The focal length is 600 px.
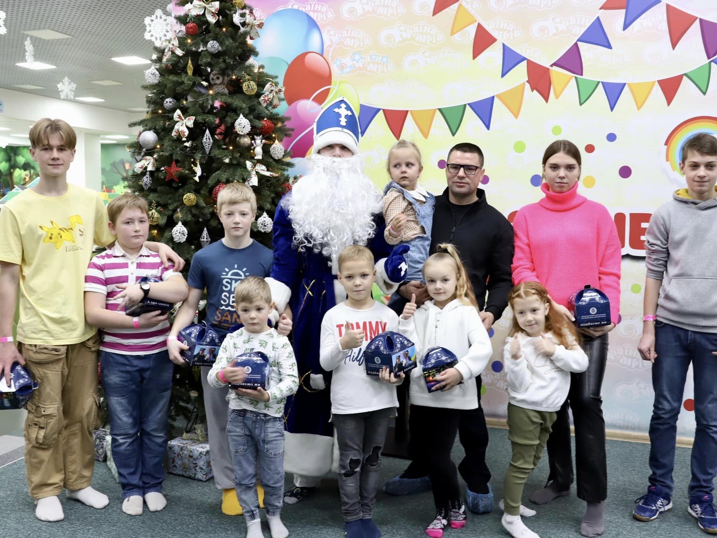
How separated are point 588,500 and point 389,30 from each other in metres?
3.33

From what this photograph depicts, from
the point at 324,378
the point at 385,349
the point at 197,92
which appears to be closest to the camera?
the point at 385,349

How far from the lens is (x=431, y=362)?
251 cm

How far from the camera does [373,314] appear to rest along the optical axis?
2693 mm

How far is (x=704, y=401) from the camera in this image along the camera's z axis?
2836 millimetres

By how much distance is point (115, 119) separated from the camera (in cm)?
1628

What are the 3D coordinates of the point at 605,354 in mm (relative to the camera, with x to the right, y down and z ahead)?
(1173, 406, 2815)

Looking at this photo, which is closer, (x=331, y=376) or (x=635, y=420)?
(x=331, y=376)

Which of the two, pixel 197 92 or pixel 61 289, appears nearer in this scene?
pixel 61 289

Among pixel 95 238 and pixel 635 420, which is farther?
pixel 635 420

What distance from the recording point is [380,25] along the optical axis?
435 centimetres

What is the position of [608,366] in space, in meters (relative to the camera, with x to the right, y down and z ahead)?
(1.76, 0.68, 4.17)

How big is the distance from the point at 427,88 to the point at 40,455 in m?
3.34

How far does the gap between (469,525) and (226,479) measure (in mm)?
1230

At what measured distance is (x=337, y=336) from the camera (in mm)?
2634

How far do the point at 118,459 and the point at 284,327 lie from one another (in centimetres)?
116

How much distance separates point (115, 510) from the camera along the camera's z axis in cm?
306

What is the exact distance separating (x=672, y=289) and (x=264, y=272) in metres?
1.99

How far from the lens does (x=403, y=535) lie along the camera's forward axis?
2.78 meters

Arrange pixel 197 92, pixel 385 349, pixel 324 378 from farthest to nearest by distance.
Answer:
1. pixel 197 92
2. pixel 324 378
3. pixel 385 349

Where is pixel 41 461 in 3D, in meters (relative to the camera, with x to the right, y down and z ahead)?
(-1.57, 0.96, 2.97)

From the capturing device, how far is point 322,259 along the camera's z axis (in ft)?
9.64

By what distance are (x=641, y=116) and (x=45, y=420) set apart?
13.1ft
